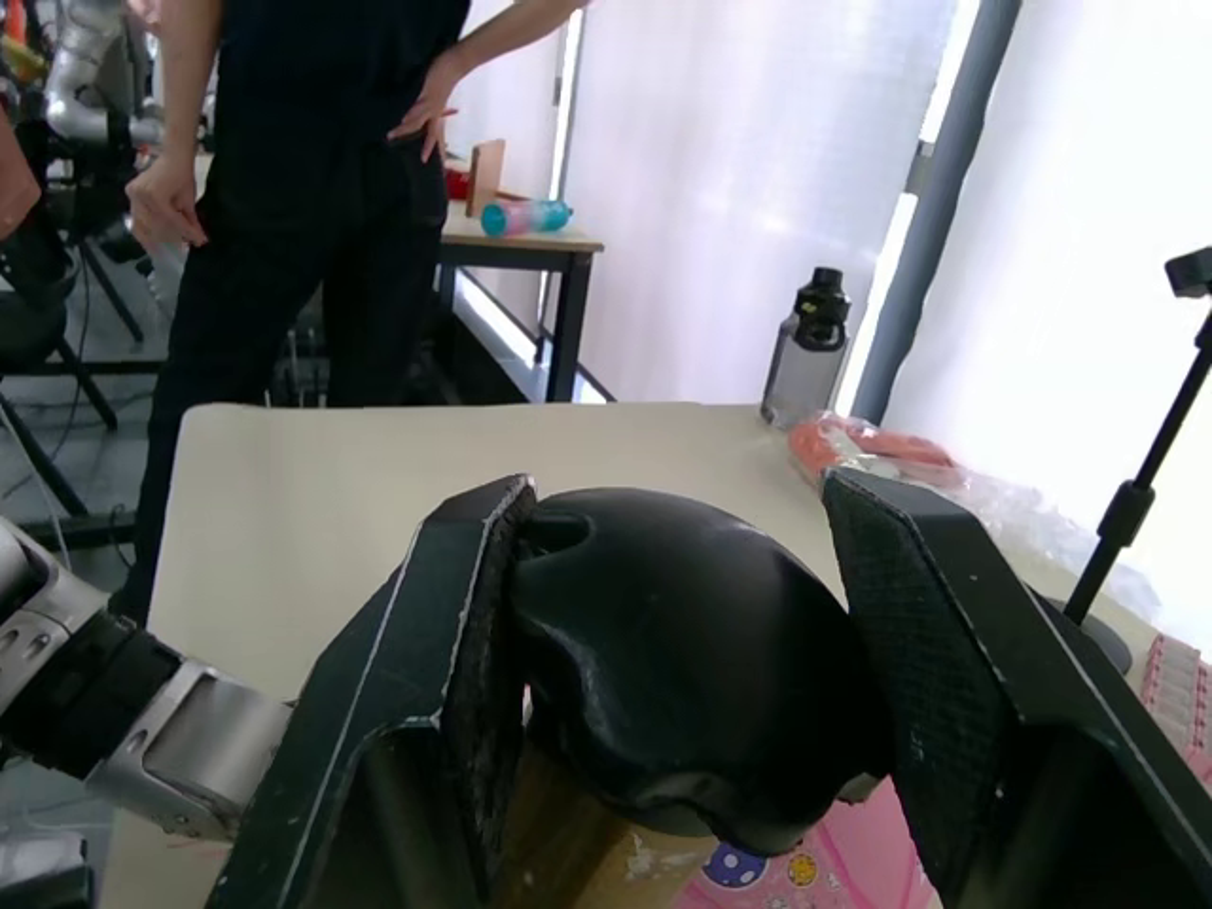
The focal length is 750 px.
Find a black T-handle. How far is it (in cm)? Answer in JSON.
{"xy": [682, 663], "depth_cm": 7.0}
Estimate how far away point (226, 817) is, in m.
0.30
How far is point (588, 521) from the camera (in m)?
0.08
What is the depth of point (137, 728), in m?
0.29
